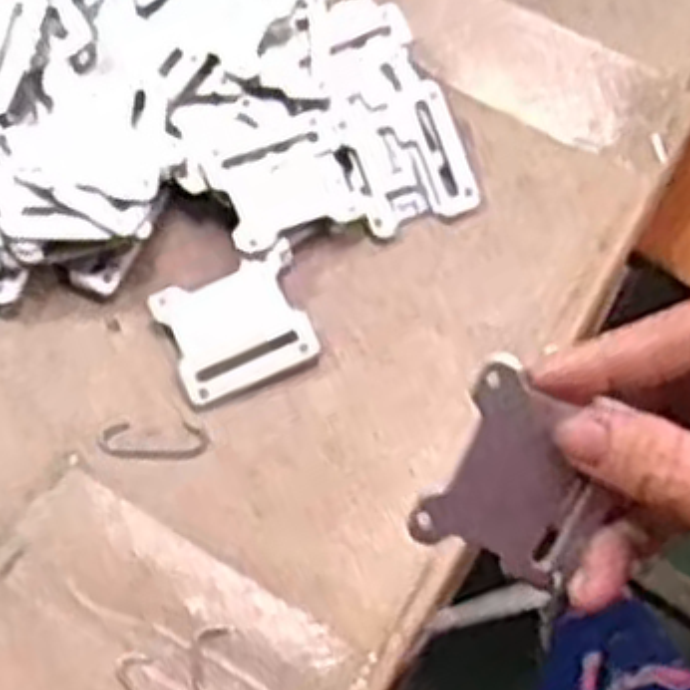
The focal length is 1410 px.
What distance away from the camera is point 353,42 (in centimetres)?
54.0

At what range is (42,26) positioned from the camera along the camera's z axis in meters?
0.516

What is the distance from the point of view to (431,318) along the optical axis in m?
0.515

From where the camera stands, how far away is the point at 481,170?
0.536 metres

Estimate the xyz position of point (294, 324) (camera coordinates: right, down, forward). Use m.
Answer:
(-0.018, -0.007, 0.504)

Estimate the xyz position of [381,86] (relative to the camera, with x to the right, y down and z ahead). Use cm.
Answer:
(1.4, -9.7, 53.4)

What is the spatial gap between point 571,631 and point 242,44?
25.82 inches

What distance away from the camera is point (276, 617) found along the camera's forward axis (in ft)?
1.547

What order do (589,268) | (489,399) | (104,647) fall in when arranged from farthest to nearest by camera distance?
(589,268) → (104,647) → (489,399)

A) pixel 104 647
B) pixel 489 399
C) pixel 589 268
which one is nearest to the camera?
pixel 489 399

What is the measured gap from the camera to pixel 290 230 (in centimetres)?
51.4

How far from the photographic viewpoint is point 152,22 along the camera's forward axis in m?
0.526

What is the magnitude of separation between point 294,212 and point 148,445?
9.9 cm

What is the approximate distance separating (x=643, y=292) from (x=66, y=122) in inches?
12.17

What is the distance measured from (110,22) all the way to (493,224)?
160 millimetres

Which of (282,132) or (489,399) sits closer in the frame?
(489,399)

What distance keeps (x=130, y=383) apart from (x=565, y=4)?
0.763 feet

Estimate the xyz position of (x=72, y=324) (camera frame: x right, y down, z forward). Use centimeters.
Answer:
(-9.8, -0.7, 51.0)

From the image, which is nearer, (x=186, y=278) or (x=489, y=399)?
(x=489, y=399)

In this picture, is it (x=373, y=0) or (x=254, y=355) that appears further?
(x=373, y=0)

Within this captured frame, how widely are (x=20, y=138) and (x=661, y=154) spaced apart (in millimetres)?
238

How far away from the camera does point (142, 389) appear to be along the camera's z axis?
0.501 m

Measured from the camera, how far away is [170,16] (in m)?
0.527
